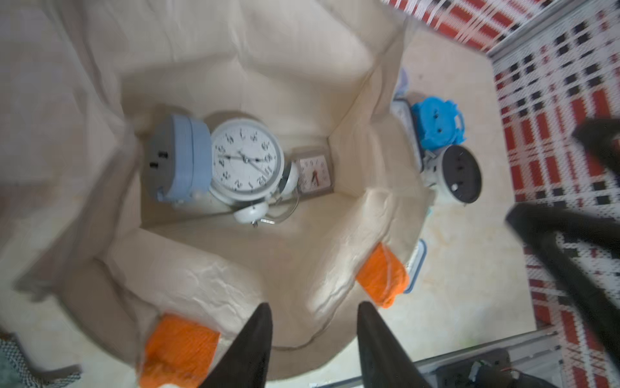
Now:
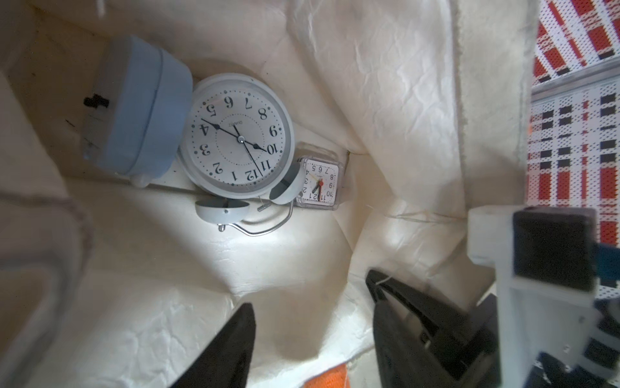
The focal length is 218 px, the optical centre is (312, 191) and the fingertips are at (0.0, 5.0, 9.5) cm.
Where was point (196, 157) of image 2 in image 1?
[222, 182]
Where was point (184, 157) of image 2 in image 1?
[215, 186]
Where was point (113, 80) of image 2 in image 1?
[167, 143]
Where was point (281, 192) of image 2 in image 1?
[284, 185]
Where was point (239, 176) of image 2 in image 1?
[253, 184]
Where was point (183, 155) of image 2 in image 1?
[215, 185]
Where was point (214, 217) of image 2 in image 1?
[246, 216]
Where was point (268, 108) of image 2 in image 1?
[256, 132]
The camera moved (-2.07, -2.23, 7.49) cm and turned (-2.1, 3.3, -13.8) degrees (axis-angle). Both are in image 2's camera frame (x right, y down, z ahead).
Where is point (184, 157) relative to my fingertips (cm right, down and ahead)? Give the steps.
In image 1: (215, 186)
Lens distortion: small
Without the rotation = (215, 186) rotated by (2.1, -3.3, 13.8) degrees = (204, 153)
Parallax in x = 204 - 184 = 20 px
Pixels from centre = 204 - 312 = -108 px
Depth = (focal length * move right - pixels from centre * move ahead) / parallax = (218 * (-2.07) - (-108) * 7.49) / 20 = (-451.26 - (-808.92)) / 20 = 357.66 / 20 = 17.9 cm
Right of the camera: about -10.6 cm
Down from the camera: about -2.6 cm
From the fingertips = (right, down, depth) - fingertips = (-10.6, -2.6, 17.9) - (0.0, 5.0, 9.5) = (-10.6, -7.6, 8.4) cm
Between the fingers? no
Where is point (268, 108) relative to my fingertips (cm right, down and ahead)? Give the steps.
In image 1: (256, 132)
Lens distortion: small
Without the rotation = (256, 132) rotated by (2.1, -3.3, 13.8) degrees = (259, 109)
Parallax in x = 259 - 268 = -9 px, too small to triangulate
Depth by eye: about 22.1 cm
Right of the camera: about -4.5 cm
Down from the camera: about -7.9 cm
From the fingertips = (right, down, depth) - fingertips = (-4.5, -7.9, 22.1) - (0.0, 5.0, 9.5) = (-4.5, -12.9, 12.6) cm
Between the fingers? no
